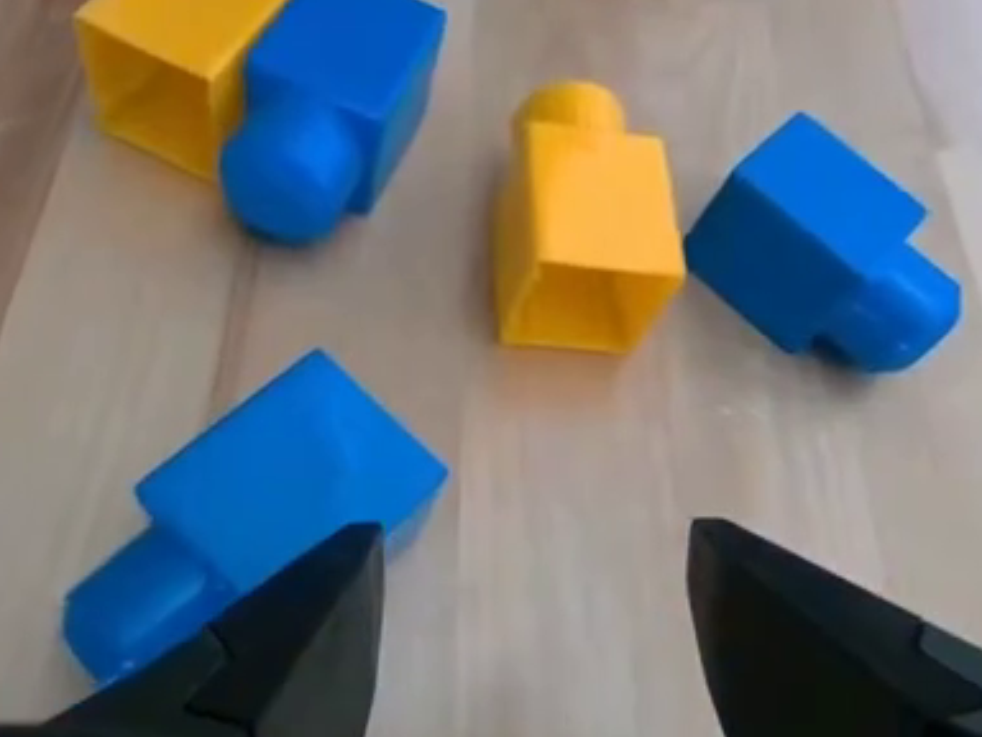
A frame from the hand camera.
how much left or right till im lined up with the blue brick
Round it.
The off-center distance of the blue brick from the gripper centerline is 4 cm to the left.

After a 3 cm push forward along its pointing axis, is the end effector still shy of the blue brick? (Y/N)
N.

